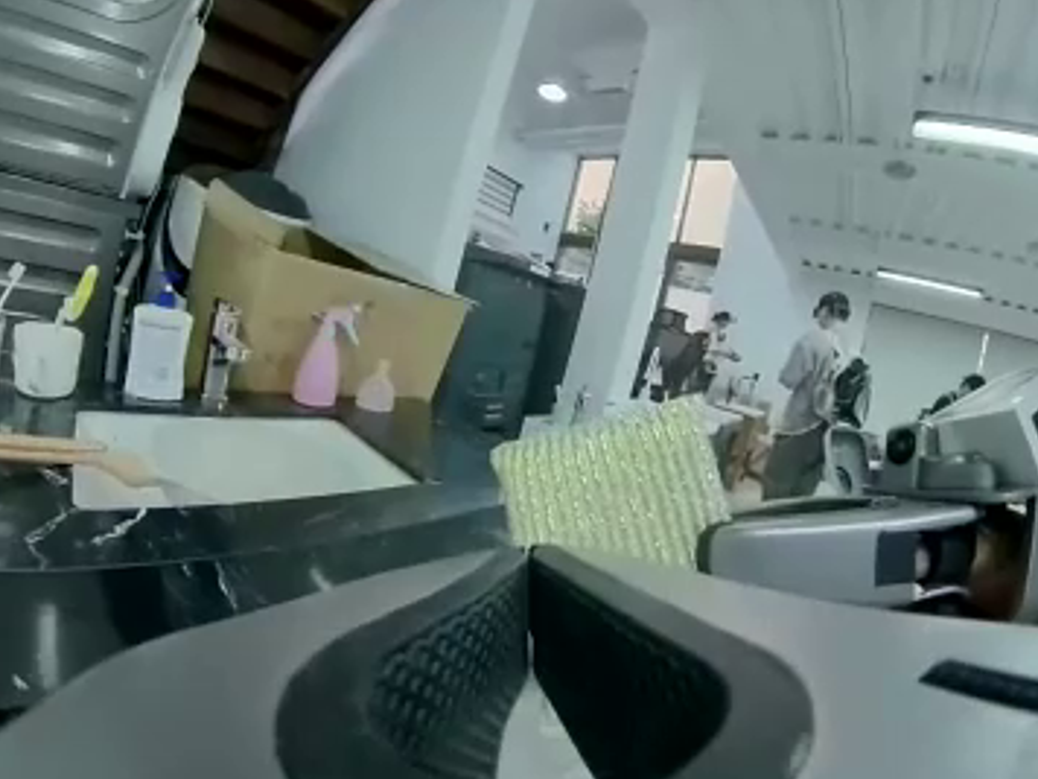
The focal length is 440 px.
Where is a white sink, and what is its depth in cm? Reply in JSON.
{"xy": [234, 456], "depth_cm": 54.6}
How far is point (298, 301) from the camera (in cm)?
79.5
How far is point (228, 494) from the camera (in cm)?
44.0
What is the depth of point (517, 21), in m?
1.30
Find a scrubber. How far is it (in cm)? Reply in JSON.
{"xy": [613, 479], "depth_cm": 16.7}
